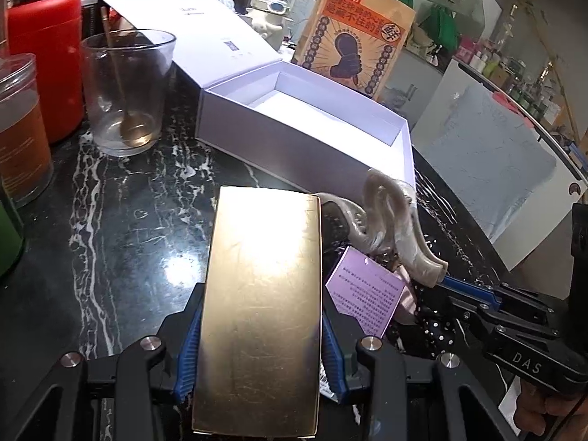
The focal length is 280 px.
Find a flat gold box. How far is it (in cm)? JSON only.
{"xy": [264, 302], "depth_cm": 9.5}
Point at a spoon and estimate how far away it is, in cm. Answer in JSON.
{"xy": [136, 132], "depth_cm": 22.3}
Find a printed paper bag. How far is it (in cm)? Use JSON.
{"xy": [353, 37], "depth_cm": 34.8}
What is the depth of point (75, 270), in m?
0.155
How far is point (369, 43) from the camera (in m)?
0.350
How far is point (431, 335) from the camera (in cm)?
15.3
